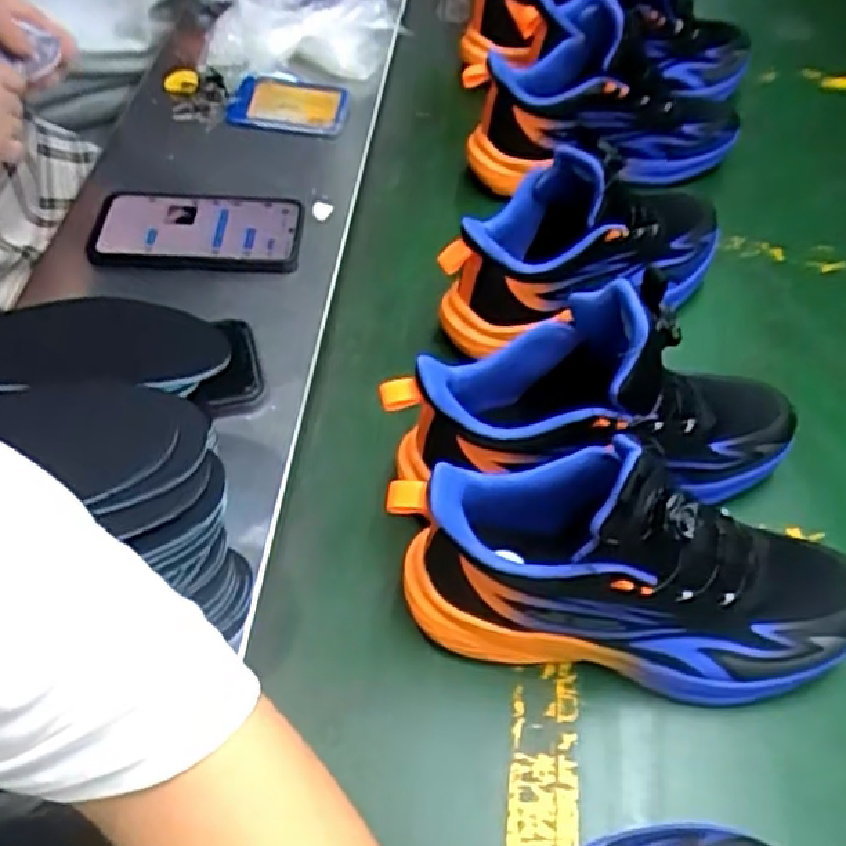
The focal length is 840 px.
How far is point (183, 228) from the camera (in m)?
0.68
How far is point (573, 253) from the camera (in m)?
0.61
